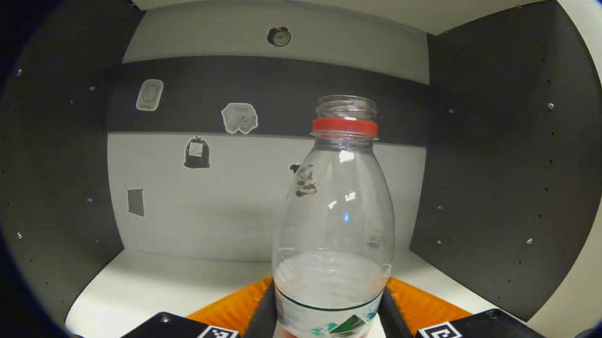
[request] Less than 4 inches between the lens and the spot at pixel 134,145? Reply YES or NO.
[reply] NO.
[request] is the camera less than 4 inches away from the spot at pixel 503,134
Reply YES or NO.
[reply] NO.
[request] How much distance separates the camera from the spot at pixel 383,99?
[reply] About 11.3 inches from the camera.
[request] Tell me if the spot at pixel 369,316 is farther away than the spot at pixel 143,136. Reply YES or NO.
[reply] NO.
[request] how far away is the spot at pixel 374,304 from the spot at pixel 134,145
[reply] It's about 12.7 inches.
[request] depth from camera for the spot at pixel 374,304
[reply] Estimated at 3.5 inches.
